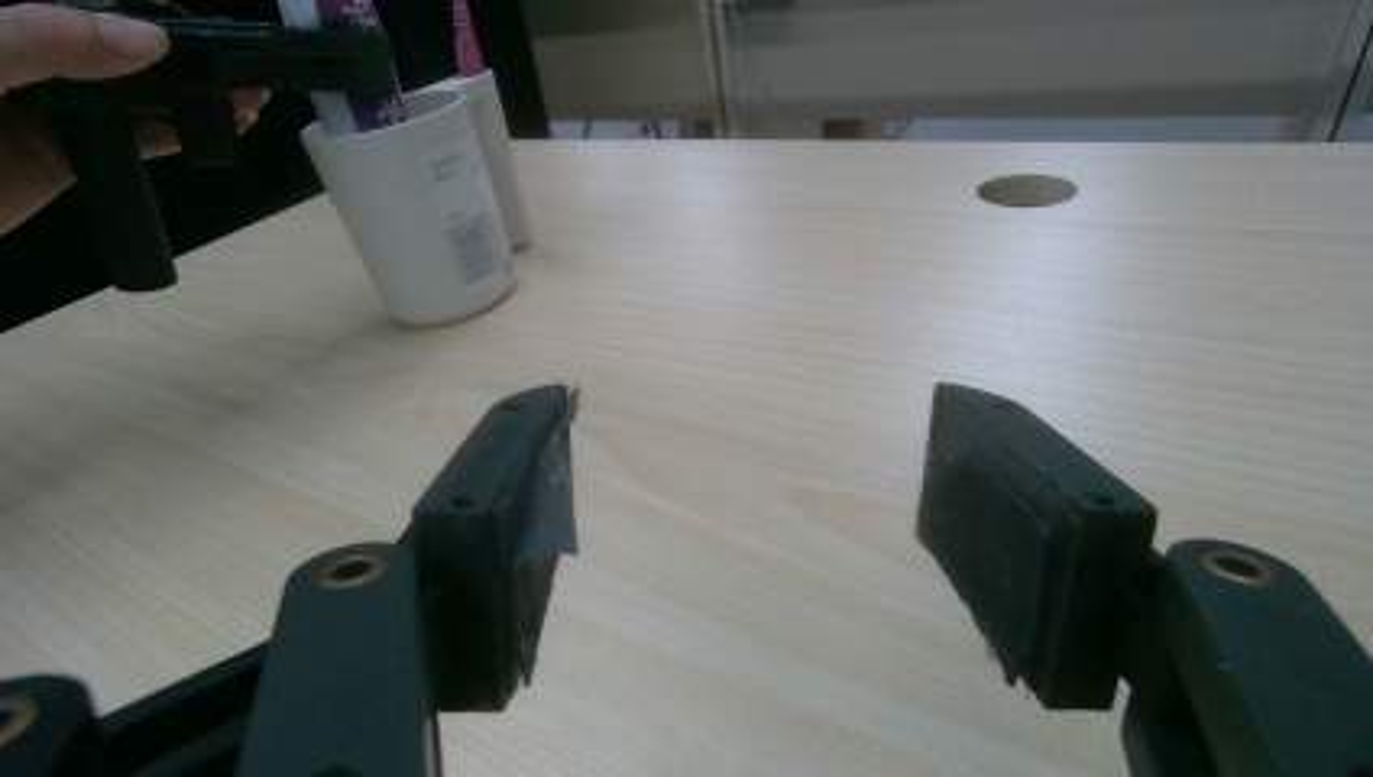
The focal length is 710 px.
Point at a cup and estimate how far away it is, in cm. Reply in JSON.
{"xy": [425, 221], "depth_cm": 32.1}
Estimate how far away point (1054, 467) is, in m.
0.08
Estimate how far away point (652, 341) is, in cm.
30.9
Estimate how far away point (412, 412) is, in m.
0.29
